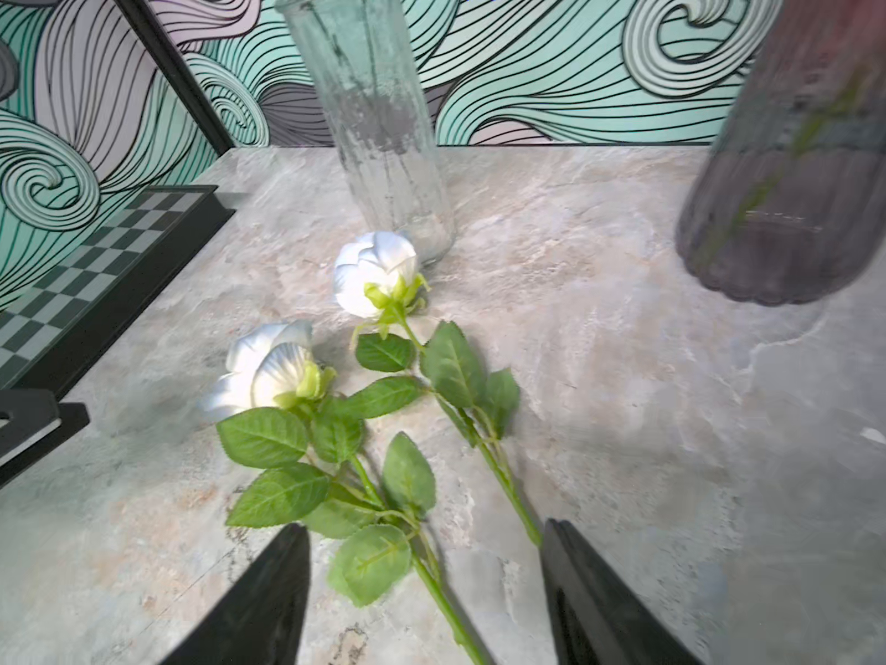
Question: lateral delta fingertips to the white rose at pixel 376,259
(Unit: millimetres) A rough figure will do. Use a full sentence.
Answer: Relative to the jaws, the side-to-side position of the white rose at pixel 376,259 is 35 mm left.

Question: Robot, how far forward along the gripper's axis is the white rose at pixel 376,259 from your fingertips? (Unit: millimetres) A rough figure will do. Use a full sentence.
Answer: The along-axis distance from the fingertips to the white rose at pixel 376,259 works out to 207 mm.

